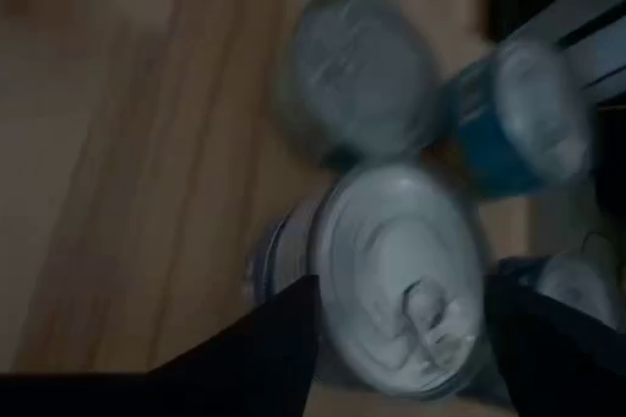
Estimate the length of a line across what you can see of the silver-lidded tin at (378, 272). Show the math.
Actual size ≈ 9.3 cm
Edges: (318, 197), (466, 384)
Apparent size = √((466 − 318)² + (384 − 197)²) = 238 px
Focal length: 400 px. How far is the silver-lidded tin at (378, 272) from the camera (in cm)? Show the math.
Depth = focal length × actual size ÷ apparent size = 400 × 9.3 ÷ 238 = 15.6 cm
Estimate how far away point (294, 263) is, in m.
0.141
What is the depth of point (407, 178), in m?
0.156
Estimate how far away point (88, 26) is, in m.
0.199
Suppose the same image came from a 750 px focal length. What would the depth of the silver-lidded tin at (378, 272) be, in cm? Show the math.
Depth = focal length × actual size ÷ apparent size = 750 × 9.3 ÷ 238 = 29.3 cm
